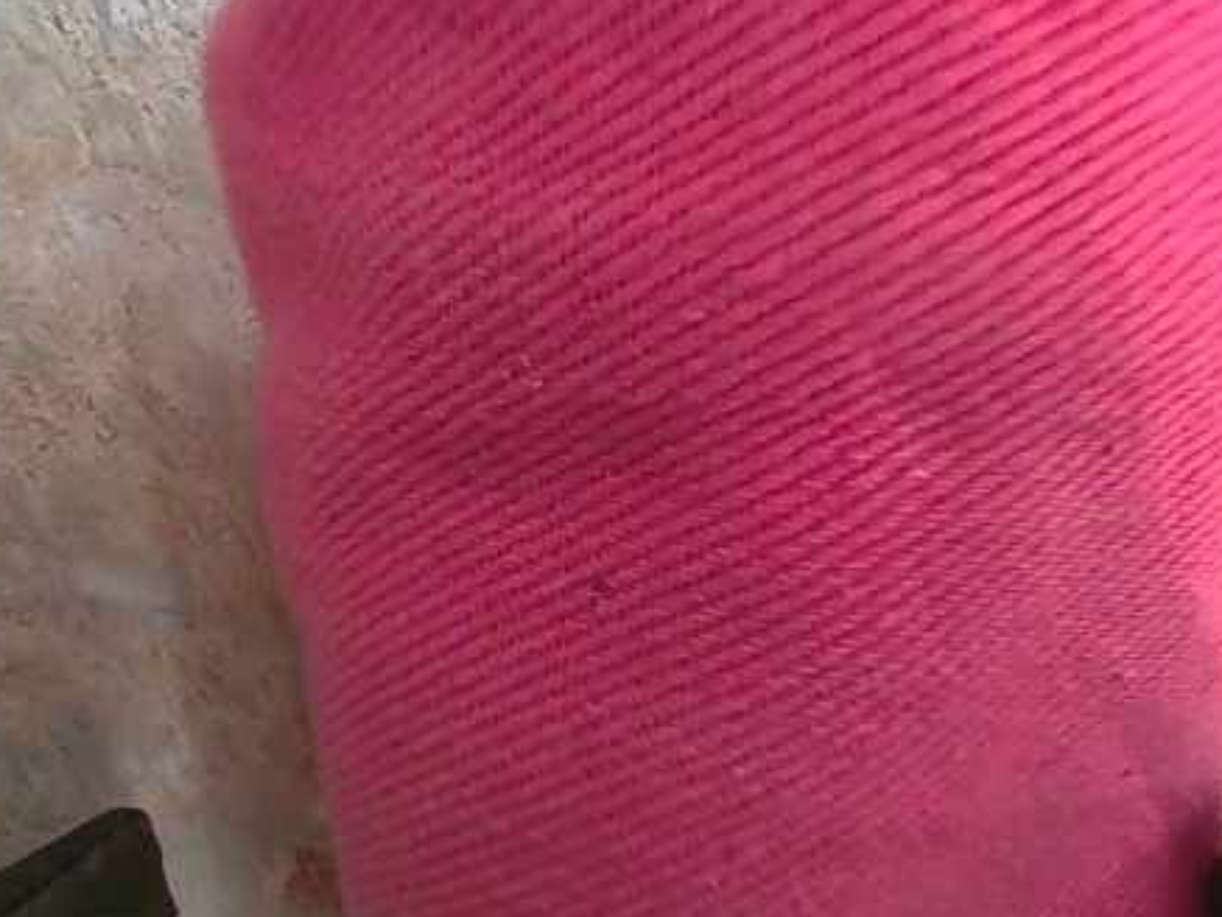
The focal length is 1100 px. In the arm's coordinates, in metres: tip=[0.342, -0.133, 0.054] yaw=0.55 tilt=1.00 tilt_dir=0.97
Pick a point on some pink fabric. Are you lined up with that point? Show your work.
Pink fabric: at (784, 219)
Going straight down, the gripper lands at: (691, 865)
Gap right in the picture ≈ -0.018 m (as if seen from straight overhead; perspective puts the point's pixel right of the landing spot)
Gap up in the picture ≈ 0.052 m
Picture right, in the arm's axes = (cos(yaw), sin(yaw)) = (cos(0.55), sin(0.55)) = (0.853, 0.523)
Picture up, in the arm's axes = (-sin(yaw), cos(yaw)) = (-0.523, 0.853)
Move = gap right * picture right + gap up * picture up = -0.018 * (0.853, 0.523) + 0.052 * (-0.523, 0.853) = (-0.043, 0.035) m
Target = tip + move = (0.342, -0.133) + (-0.043, 0.035) = (0.299, -0.098) m
Length of the move = sqrt((-0.043)^2 + 0.035^2) = 0.055 m
Lined up (within 0.02 m)? 0.055 >= 0.02, so no
